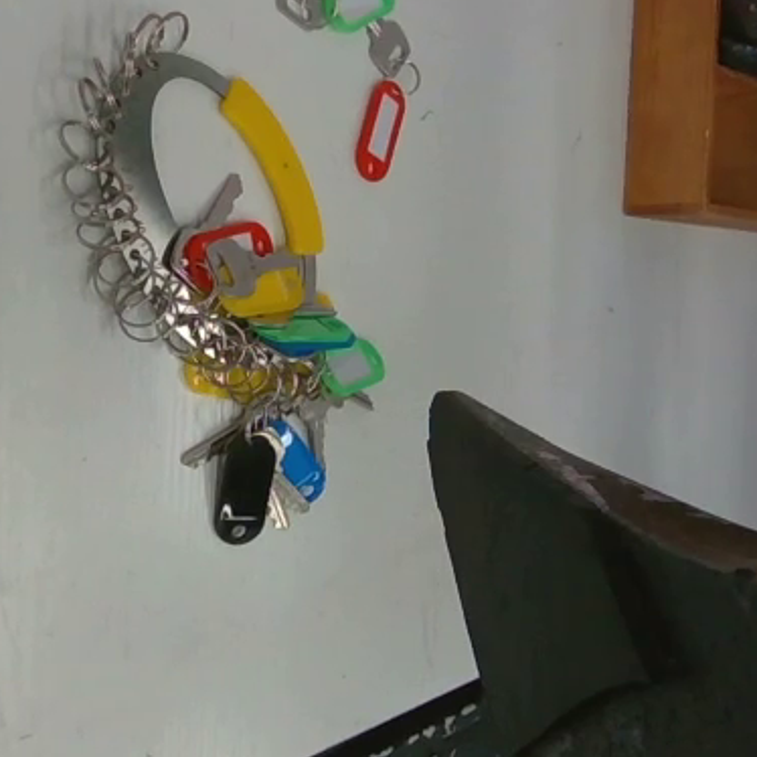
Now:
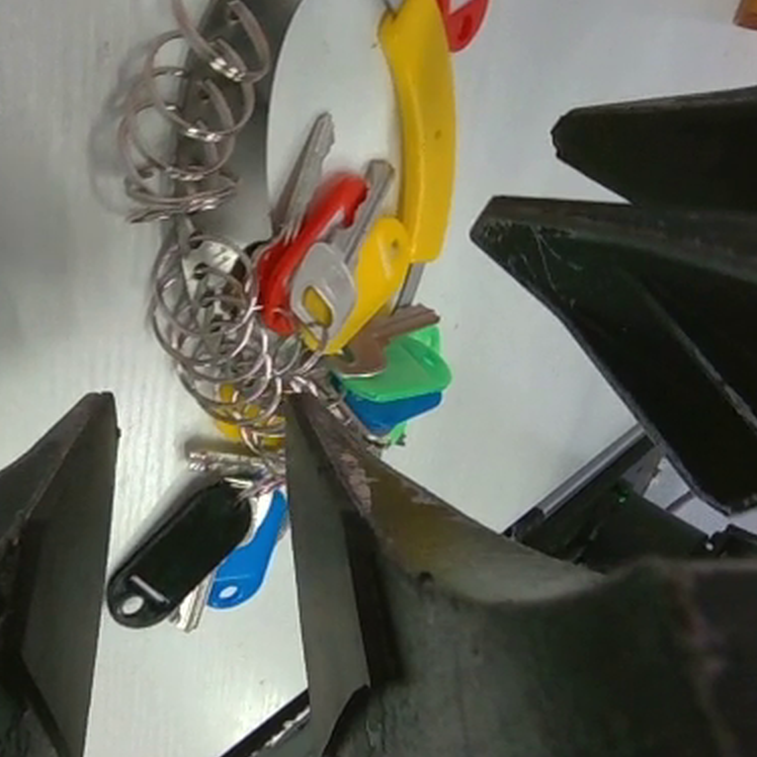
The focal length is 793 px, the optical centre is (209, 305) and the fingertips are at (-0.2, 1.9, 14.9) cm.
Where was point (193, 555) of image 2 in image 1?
[252, 488]
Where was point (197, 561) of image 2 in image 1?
[257, 490]
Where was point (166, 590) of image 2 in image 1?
[250, 512]
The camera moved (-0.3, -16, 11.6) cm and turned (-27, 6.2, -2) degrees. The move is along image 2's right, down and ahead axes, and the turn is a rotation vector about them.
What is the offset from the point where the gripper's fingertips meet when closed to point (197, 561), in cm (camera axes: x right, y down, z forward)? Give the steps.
In image 1: (257, 490)
Lens distortion: small
Corrected for the turn = (257, 490) rotated by (27, -6.2, 2) degrees = (170, 109)
Disparity in y = 109 - 561 = -452 px
Pixels from centre = 109 - 305 = -196 px
Depth = (focal length * move down - pixels from centre * move ahead) / disparity = (793 * (-16) - (-196) * 11.6) / (-452) = (-12688 - (-2273.6)) / (-452) = -10414.4 / (-452) = 23.0 cm
Right of the camera = (x - centre x) * depth / focal length = (197 - 209) * 23.0 / 793 = -0.3 cm
Down from the camera = (y - centre y) * depth / focal length = (561 - 305) * 23.0 / 793 = 7.4 cm
Offset = (right, down, depth) - fingertips = (-0.3, 7.4, 23.0) - (-0.2, 1.9, 14.9) = (-0.1, 5.5, 8.1) cm
Would closing now pinch that exact spot? no
